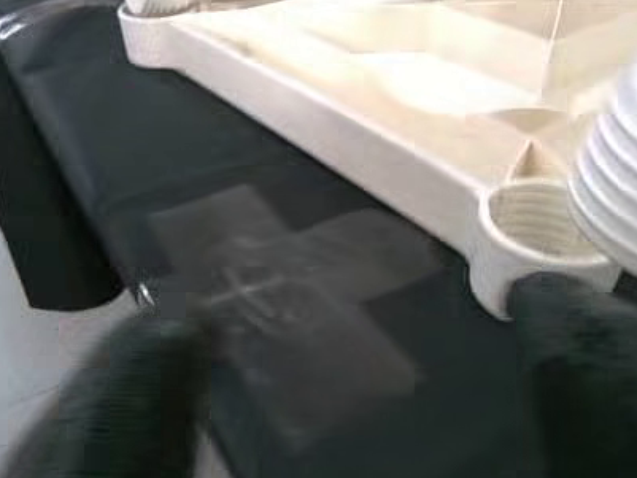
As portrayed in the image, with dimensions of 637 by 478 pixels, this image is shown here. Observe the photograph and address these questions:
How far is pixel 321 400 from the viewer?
0.239 metres

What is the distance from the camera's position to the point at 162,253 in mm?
307

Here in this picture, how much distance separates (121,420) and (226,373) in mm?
184

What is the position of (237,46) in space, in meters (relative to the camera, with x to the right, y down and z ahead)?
(-0.053, -0.125, 0.423)

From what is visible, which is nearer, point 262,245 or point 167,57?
point 262,245

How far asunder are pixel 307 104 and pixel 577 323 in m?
0.276

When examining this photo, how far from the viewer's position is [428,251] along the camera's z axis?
0.976 ft

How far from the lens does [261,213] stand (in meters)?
0.326

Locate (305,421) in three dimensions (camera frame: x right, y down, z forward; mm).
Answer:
(-5, 65, 232)

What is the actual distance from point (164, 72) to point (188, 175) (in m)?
0.146

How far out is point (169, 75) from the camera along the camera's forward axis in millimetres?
464

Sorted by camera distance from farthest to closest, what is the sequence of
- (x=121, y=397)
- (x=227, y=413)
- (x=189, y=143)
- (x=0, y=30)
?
(x=0, y=30)
(x=189, y=143)
(x=227, y=413)
(x=121, y=397)

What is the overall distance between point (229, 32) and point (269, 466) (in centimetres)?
30.3

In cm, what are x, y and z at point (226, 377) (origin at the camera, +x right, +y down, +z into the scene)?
(-3.6, 5.3, 25.0)

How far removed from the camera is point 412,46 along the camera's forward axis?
1.467 ft

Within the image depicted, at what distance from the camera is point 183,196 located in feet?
1.123

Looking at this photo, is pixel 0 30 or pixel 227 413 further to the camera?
pixel 0 30

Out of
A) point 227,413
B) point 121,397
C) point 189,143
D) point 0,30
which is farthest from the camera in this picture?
point 0,30

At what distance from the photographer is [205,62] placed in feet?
1.403

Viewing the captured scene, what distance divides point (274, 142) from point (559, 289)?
302mm

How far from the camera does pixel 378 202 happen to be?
329 mm

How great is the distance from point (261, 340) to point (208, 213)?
92mm

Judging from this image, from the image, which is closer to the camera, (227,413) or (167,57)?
(227,413)
